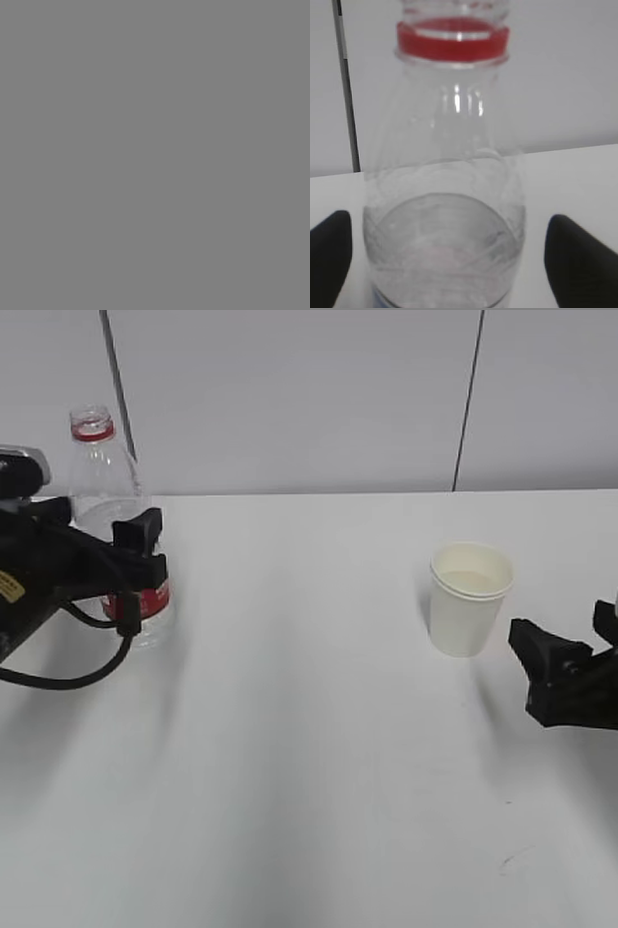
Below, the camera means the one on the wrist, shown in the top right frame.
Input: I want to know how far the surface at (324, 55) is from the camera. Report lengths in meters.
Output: ~0.318 m
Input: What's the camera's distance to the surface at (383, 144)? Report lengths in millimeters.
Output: ~379 mm
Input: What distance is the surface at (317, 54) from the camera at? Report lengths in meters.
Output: ~0.315 m
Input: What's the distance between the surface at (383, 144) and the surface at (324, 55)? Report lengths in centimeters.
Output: ~11.9 cm
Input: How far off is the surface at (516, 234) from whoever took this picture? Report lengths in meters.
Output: ~0.312 m
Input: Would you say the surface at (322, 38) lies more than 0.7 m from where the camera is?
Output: No
